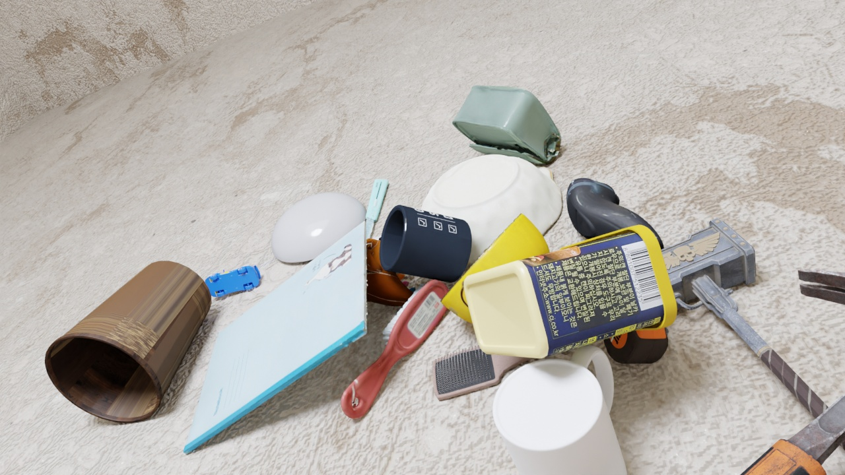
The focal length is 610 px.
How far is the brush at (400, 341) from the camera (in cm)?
61.5
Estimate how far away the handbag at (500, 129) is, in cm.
82.0
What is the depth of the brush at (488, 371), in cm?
56.0
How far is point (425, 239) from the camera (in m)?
0.632
